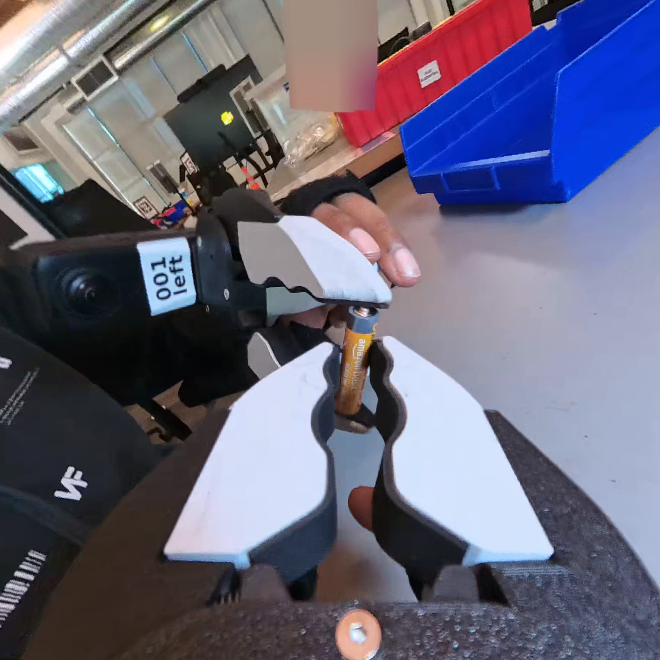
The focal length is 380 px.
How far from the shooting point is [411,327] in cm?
31.1

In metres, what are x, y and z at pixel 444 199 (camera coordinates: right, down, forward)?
(0.142, -0.157, 0.473)

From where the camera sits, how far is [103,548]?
0.063 metres

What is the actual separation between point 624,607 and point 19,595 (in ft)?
0.912

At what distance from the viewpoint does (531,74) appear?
1.678 ft

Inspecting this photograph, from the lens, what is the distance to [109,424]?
304mm

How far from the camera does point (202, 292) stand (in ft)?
0.779

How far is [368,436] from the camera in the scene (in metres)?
0.239

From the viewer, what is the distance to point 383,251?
0.551 ft

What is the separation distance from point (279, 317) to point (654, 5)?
37.8 cm

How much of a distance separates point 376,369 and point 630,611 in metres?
0.084

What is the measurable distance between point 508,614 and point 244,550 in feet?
0.136

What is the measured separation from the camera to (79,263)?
0.620 ft

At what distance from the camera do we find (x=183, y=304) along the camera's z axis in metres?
0.238

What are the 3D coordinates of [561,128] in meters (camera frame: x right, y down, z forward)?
(0.183, -0.156, 0.302)

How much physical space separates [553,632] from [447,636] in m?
0.014

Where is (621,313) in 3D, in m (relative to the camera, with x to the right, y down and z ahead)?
(0.171, -0.009, 0.209)
